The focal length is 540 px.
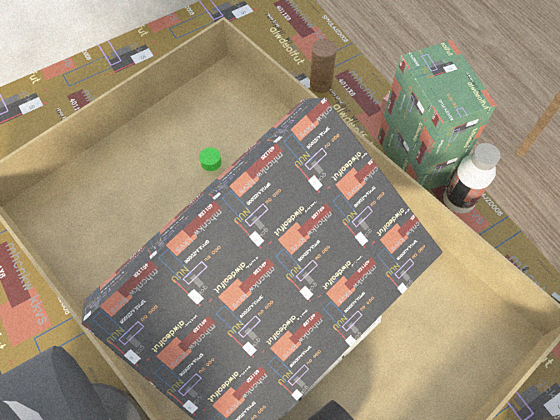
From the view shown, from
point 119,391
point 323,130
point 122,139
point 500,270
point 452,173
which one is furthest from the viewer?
point 122,139

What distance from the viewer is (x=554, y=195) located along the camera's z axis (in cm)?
162.9

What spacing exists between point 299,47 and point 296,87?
14.8 cm

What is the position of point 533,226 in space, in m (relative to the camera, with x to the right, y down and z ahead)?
(0.748, 0.048, 1.584)

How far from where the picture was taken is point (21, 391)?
39.9cm

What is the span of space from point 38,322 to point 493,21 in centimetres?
186.0

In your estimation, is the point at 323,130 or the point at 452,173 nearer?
the point at 323,130

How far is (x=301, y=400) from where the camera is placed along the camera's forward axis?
2.017 ft

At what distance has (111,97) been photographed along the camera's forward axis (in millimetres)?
729

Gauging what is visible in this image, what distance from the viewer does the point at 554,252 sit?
154.6 centimetres

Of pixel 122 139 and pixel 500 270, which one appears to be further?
pixel 122 139

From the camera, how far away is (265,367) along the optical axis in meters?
0.50

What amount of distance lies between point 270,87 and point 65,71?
1.042 feet

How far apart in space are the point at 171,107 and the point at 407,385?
0.50 metres

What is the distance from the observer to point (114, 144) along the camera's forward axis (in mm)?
770

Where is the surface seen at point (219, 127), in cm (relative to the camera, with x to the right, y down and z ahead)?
(-8.7, -12.0, 78.2)

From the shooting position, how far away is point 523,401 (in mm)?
615
